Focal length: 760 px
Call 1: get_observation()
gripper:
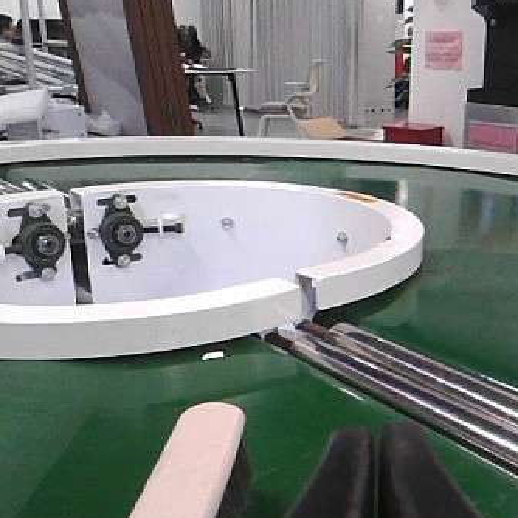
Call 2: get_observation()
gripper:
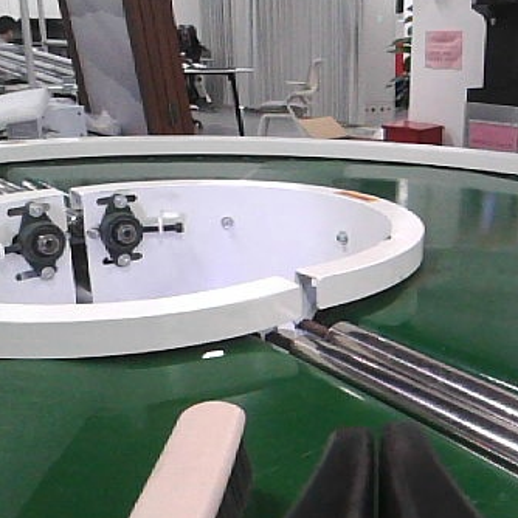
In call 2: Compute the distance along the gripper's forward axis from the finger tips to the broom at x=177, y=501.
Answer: approx. 175 mm
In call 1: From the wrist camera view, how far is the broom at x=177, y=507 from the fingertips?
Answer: approx. 232 mm
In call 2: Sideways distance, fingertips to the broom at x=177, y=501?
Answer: 81 mm left
